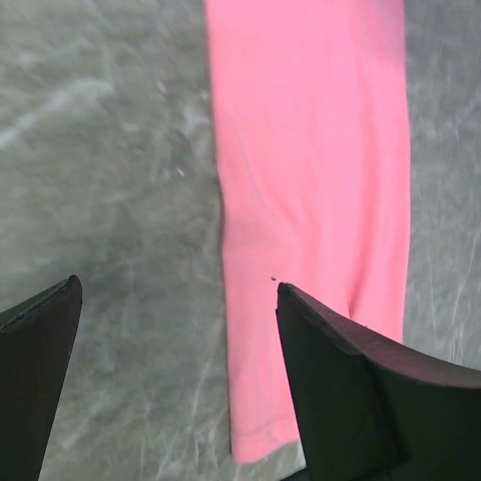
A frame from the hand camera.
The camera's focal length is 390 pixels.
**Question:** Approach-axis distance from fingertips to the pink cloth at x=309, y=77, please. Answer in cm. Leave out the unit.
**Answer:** 22.0

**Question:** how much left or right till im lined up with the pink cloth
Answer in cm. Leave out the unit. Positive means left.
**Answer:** -9.6

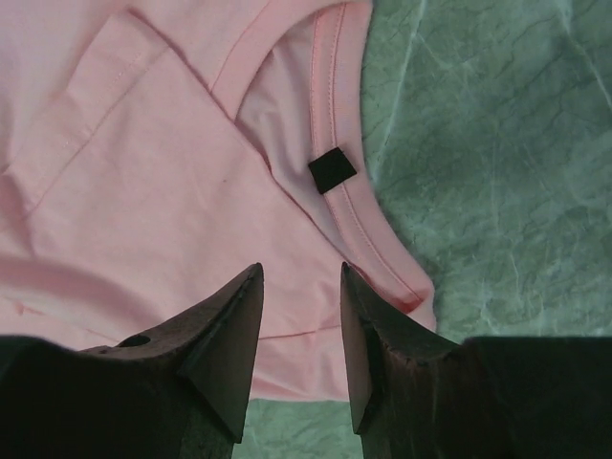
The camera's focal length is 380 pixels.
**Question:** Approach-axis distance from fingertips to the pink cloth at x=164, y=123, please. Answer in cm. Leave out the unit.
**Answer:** 7.4

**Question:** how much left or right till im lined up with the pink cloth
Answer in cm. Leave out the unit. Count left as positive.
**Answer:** 6.8

